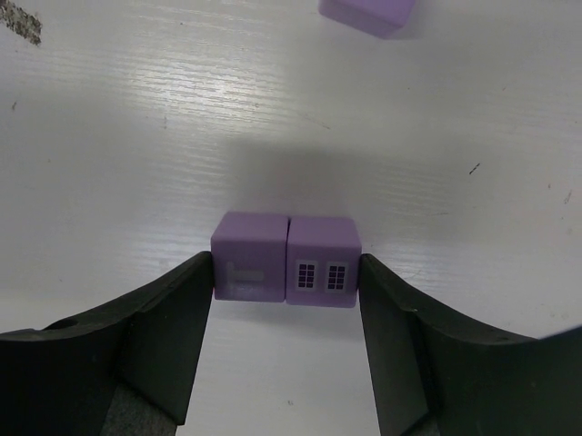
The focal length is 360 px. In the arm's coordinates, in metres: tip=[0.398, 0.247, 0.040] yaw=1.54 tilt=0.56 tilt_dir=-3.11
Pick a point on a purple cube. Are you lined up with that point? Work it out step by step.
Purple cube: at (324, 245)
Going straight down, the gripper lands at: (285, 261)
Offset right in the picture ~ 0.016 m
Offset up in the picture ~ 0.010 m
Picture right, in the arm's axes = (cos(yaw), sin(yaw)) = (cos(1.54), sin(1.54)) = (0.031, 1.000)
Picture up, in the arm's axes = (-sin(yaw), cos(yaw)) = (-1.000, 0.031)
Move = offset right * picture right + offset up * picture up = 0.016 * (0.031, 1.000) + 0.010 * (-1.000, 0.031) = (-0.010, 0.016) m
New position = tip + move = (0.398, 0.247) + (-0.010, 0.016) = (0.388, 0.263) m
Distance to move = sqrt((-0.010)**2 + 0.016**2) = 0.019 m
Lined up (within 0.02 m)? 0.019 < 0.02, so yes
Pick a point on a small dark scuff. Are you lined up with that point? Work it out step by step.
Small dark scuff: at (25, 24)
Going straight down, the gripper lands at: (285, 261)
Offset right in the picture ~ -0.105 m
Offset up in the picture ~ 0.093 m
Picture right, in the arm's axes = (cos(yaw), sin(yaw)) = (cos(1.54), sin(1.54)) = (0.031, 1.000)
Picture up, in the arm's axes = (-sin(yaw), cos(yaw)) = (-1.000, 0.031)
Move = offset right * picture right + offset up * picture up = -0.105 * (0.031, 1.000) + 0.093 * (-1.000, 0.031) = (-0.096, -0.102) m
New position = tip + move = (0.398, 0.247) + (-0.096, -0.102) = (0.302, 0.145) m
Distance to move = sqrt((-0.096)**2 + (-0.102)**2) = 0.140 m
Lined up (within 0.02 m)? 0.140 >= 0.02, so no
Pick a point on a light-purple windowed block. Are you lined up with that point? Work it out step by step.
Light-purple windowed block: at (375, 17)
Going straight down, the gripper lands at: (285, 261)
Offset right in the picture ~ 0.030 m
Offset up in the picture ~ 0.090 m
Picture right, in the arm's axes = (cos(yaw), sin(yaw)) = (cos(1.54), sin(1.54)) = (0.031, 1.000)
Picture up, in the arm's axes = (-sin(yaw), cos(yaw)) = (-1.000, 0.031)
Move = offset right * picture right + offset up * picture up = 0.030 * (0.031, 1.000) + 0.090 * (-1.000, 0.031) = (-0.089, 0.033) m
New position = tip + move = (0.398, 0.247) + (-0.089, 0.033) = (0.309, 0.280) m
Distance to move = sqrt((-0.089)**2 + 0.033**2) = 0.095 m
Lined up (within 0.02 m)? 0.095 >= 0.02, so no
